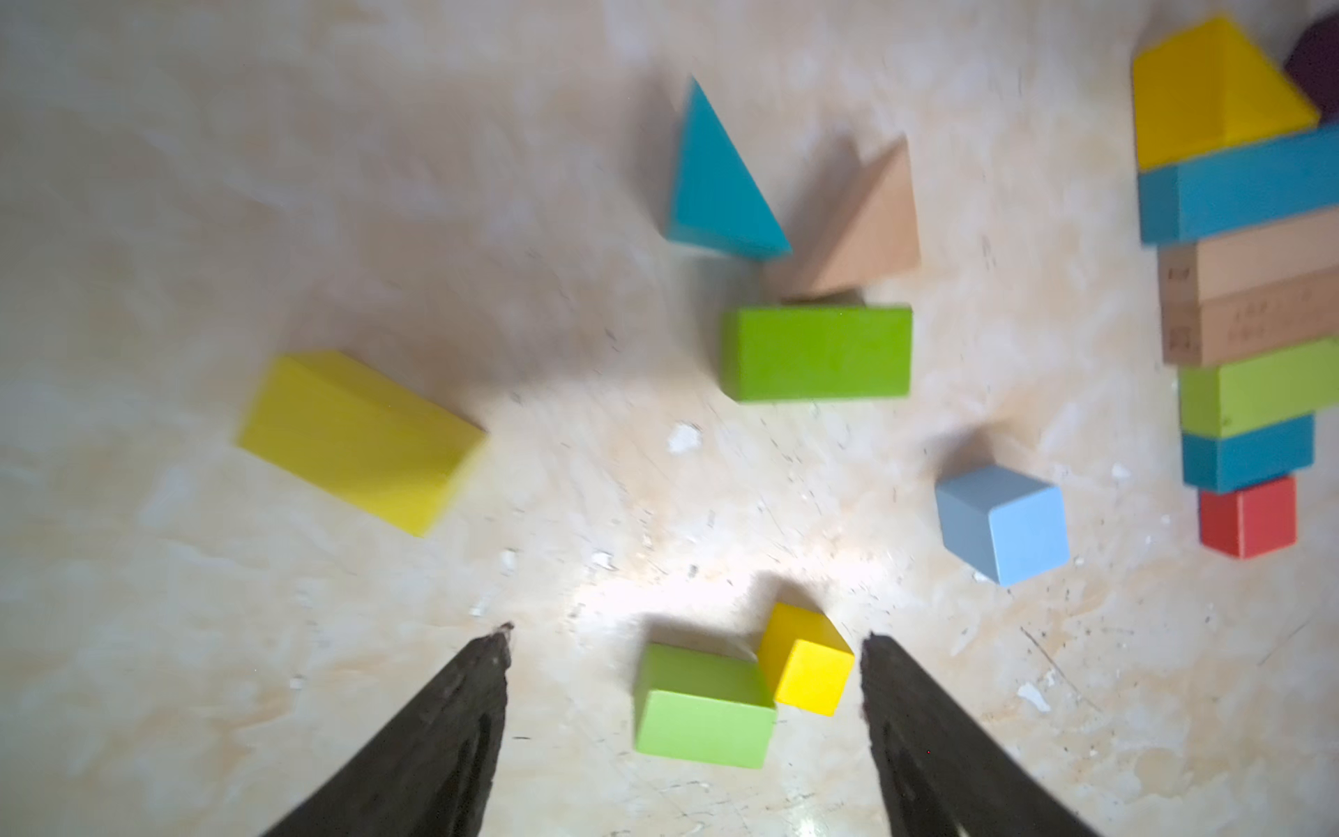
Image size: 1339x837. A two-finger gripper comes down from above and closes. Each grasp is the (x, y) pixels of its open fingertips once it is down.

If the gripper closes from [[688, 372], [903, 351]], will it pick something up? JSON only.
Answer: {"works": true}

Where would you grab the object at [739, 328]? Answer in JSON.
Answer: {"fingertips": [[690, 387], [894, 405]]}

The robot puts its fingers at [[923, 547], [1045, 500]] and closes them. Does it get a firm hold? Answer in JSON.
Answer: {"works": true}

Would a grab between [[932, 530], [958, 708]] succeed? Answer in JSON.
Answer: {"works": false, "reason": "finger_hits_object"}

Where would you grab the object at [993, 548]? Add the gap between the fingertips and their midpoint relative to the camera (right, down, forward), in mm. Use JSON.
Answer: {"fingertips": [[955, 422], [1006, 601]], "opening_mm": 80, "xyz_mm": [128, 44, 194]}

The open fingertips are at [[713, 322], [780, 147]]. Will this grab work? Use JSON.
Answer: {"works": false, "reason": "blocked"}

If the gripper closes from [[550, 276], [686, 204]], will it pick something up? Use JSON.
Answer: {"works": false, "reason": "finger_hits_object"}

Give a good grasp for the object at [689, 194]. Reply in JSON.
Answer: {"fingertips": [[640, 255], [755, 170]]}

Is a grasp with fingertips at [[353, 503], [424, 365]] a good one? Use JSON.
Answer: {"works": true}

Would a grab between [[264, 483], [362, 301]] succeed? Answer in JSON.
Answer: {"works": true}

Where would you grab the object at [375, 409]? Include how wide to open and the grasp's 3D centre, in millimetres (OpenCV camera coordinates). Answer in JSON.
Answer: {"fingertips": [[345, 315], [391, 529]], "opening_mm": 70, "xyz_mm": [-104, 8, 159]}

